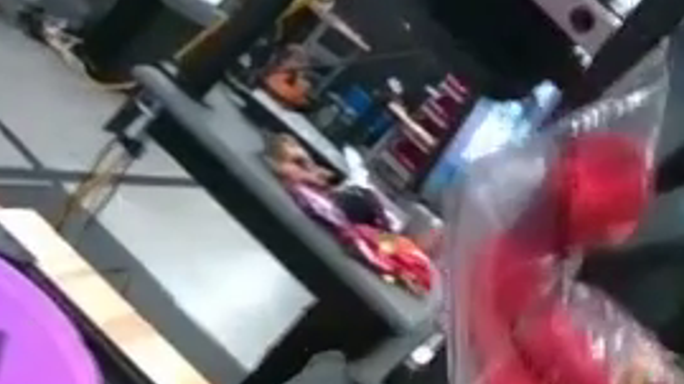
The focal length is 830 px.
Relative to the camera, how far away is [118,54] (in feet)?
14.72

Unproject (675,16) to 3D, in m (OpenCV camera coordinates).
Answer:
(0.063, -0.033, 0.152)

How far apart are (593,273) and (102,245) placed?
3.00 metres

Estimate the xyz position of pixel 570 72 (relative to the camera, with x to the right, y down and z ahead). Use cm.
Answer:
(5.3, -2.8, 18.9)

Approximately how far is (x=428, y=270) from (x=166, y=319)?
192.2 centimetres

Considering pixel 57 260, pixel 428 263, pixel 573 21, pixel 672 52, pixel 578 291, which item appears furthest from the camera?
pixel 428 263

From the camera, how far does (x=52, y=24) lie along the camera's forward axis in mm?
4441

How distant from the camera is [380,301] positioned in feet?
3.16

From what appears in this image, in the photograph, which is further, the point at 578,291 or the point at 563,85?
the point at 563,85

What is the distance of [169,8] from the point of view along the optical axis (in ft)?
14.62

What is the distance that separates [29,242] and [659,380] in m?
0.79

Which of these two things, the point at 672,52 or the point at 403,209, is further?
the point at 403,209

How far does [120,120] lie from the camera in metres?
1.10

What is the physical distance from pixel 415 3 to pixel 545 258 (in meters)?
0.12

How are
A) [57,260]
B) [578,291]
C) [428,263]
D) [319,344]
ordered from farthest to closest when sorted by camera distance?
[428,263] > [319,344] > [57,260] > [578,291]

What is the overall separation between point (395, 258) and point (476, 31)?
34.40 inches

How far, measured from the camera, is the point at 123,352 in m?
0.74

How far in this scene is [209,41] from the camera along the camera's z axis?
1.08m

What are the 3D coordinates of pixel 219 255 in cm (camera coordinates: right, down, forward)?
(-51.9, 28.2, 366.4)

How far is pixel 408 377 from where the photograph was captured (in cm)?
59.1

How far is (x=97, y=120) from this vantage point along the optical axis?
12.904 feet

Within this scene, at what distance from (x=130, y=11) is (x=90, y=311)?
12.747ft

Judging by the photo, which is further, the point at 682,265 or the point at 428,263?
the point at 428,263
